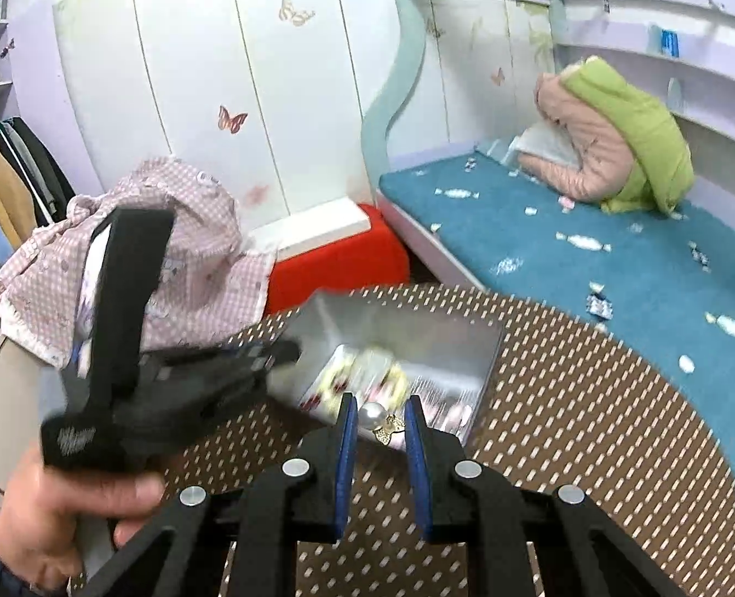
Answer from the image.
Input: The point at [236, 476] is how far from the camera in inches? Answer in a sentence.
Output: I'd estimate 8.6 inches.
Input: So how far away from us is the point at [482, 135] in this picture in inches? Answer in a sentence.
Output: The point at [482, 135] sits about 57.4 inches away.
Input: Depth reading at the point at [459, 145] in inches? Answer in a sentence.
Output: Its depth is about 57.5 inches.
Input: I want to know how far the point at [435, 33] is from the camera. Use inches. Tell me briefly.
Output: 43.9 inches from the camera.
Input: What's the distance to the point at [434, 442] from the camera position in inches? Answer in a sentence.
Output: The camera is 3.5 inches from the point at [434, 442].
Input: Does the camera see the point at [352, 198] from a shorter distance than the point at [447, 201]? Write 1 for yes and 0 for no.
Output: 0
